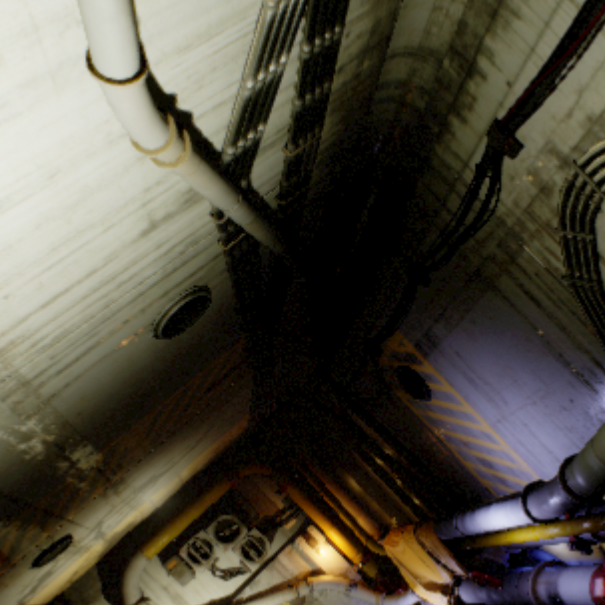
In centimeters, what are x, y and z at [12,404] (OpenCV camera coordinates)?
(-275, 105, 646)

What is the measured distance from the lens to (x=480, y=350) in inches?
366

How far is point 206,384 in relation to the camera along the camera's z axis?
1105 centimetres

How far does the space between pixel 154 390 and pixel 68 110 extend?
561 centimetres

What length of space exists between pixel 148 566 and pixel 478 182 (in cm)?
1362

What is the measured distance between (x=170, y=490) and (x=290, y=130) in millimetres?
12130

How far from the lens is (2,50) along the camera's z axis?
3.63 m

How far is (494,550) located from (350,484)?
594cm

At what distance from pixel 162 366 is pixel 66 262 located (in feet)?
11.8

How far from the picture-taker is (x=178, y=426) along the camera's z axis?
11.8 m

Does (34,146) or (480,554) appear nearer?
(34,146)

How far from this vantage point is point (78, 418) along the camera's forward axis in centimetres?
796

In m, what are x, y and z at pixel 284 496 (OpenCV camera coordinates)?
(-0.47, 5.50, 17.37)

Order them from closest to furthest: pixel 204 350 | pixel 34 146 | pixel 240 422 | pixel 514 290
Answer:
pixel 34 146 < pixel 514 290 < pixel 204 350 < pixel 240 422

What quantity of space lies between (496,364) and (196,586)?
11133mm

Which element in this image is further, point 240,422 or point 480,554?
point 240,422

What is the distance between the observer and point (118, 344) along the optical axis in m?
7.22

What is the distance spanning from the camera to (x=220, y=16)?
4.60 m

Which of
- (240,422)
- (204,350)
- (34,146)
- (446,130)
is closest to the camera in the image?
(34,146)

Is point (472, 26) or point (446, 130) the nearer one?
point (472, 26)

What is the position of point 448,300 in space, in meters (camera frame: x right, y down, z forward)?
(2.14, 0.03, 9.18)

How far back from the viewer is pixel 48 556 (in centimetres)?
1173

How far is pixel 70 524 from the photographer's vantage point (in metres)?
11.4
